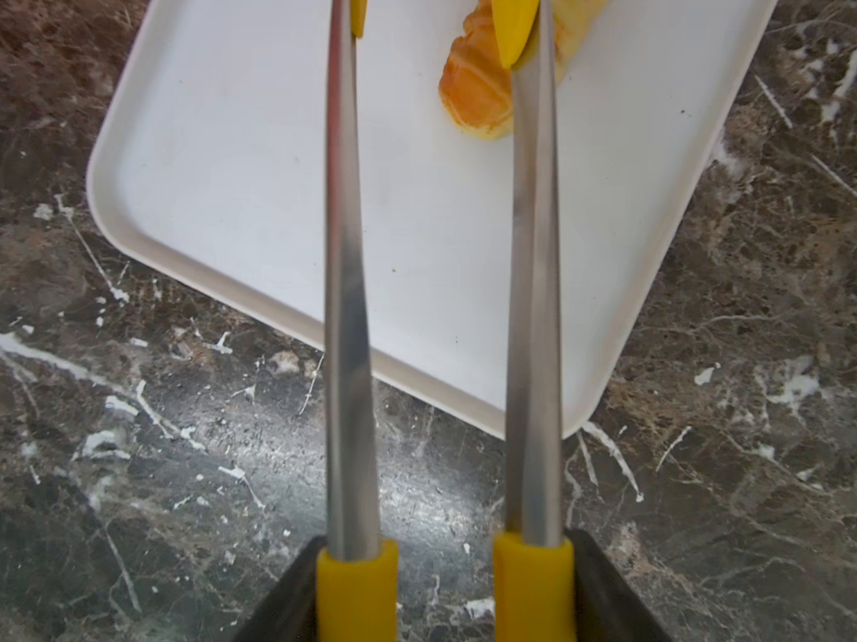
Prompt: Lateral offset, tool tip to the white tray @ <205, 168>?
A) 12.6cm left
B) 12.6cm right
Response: A

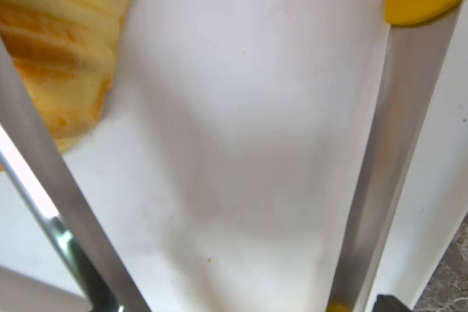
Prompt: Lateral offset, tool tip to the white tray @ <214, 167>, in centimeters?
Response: 1.7cm left.

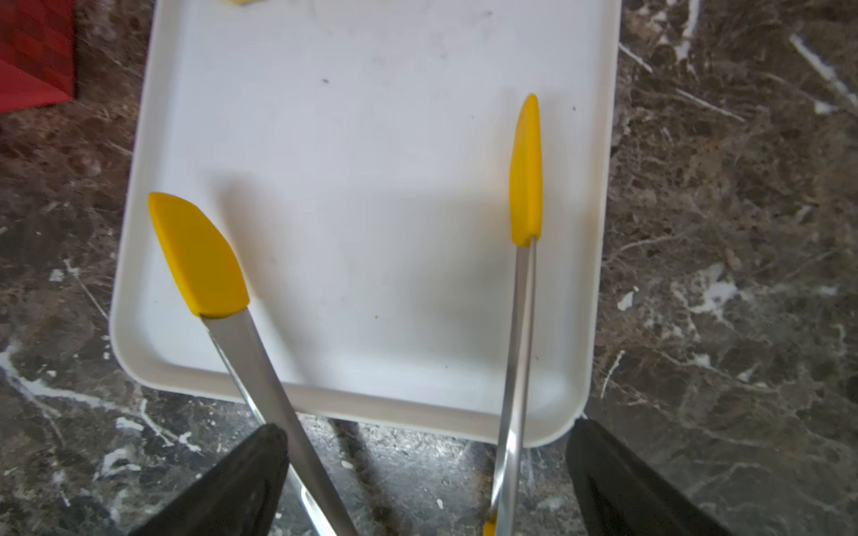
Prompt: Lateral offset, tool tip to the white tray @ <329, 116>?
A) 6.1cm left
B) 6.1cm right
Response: A

